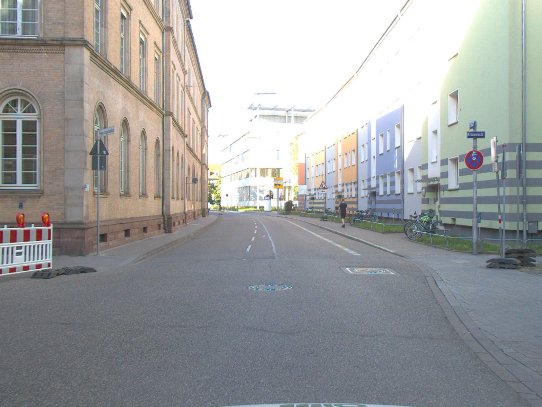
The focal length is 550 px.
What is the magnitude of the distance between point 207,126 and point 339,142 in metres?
21.1

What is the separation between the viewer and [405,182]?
31609mm

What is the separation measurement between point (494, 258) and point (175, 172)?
20201mm

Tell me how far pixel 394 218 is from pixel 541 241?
1416cm

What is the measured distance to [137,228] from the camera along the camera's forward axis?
22562 mm

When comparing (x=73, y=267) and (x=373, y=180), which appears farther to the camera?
(x=373, y=180)

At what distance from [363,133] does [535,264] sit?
3161 cm

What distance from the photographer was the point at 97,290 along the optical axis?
31.7 ft

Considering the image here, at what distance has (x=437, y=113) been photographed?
25963 millimetres

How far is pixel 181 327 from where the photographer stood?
666 centimetres

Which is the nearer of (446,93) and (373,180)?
(446,93)

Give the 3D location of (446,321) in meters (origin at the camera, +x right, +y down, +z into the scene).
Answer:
(2.31, 1.48, 7.12)

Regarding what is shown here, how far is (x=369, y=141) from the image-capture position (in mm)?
42208

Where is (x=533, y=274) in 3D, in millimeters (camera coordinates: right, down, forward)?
(5923, 1523, 12143)

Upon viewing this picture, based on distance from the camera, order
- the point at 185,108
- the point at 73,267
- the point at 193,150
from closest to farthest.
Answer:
the point at 73,267
the point at 185,108
the point at 193,150

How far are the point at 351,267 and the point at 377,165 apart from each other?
26879mm

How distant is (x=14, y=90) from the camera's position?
16.1 meters

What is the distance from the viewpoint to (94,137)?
17.3 meters

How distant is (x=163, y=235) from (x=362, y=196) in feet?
75.1

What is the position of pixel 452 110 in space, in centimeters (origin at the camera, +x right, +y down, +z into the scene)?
(811, -396, 2413)

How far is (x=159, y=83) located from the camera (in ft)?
91.6

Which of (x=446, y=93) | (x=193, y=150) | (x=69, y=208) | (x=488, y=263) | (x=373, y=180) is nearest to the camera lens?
(x=488, y=263)
